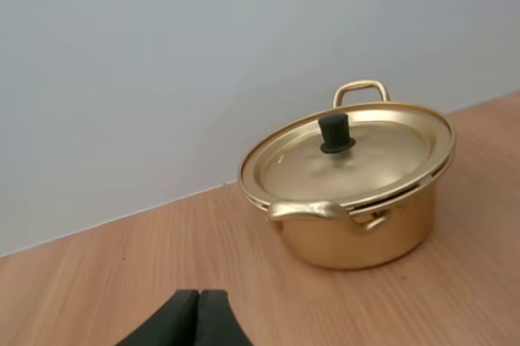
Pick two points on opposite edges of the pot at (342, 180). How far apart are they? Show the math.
Actual span ≈ 15.4 cm
Edges: (280, 234), (446, 120)
Span in pixels = √((446 − 280)² + (234 − 120)²) = 201 px
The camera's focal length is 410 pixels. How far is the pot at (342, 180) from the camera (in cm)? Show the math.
Depth = focal length × actual span ÷ span in pixels = 410 × 15.4 ÷ 201 = 31.4 cm
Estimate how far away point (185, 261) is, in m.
0.395
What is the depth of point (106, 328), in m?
0.347
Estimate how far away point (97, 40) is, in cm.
41.0
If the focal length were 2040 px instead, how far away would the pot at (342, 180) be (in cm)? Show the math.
Depth = focal length × actual span ÷ span in pixels = 2040 × 15.4 ÷ 201 = 156.3 cm
